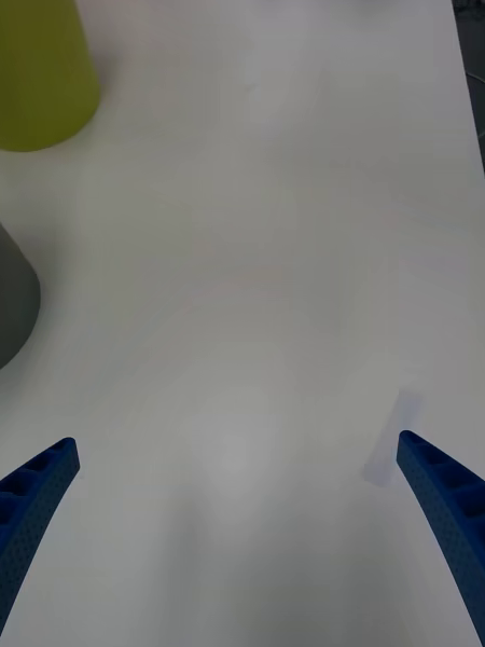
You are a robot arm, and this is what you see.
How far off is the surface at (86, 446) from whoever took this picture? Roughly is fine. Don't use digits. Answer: thirty-four centimetres
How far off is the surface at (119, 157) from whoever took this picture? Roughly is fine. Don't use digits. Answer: forty-six centimetres
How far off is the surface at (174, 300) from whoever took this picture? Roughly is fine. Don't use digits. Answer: thirty-nine centimetres
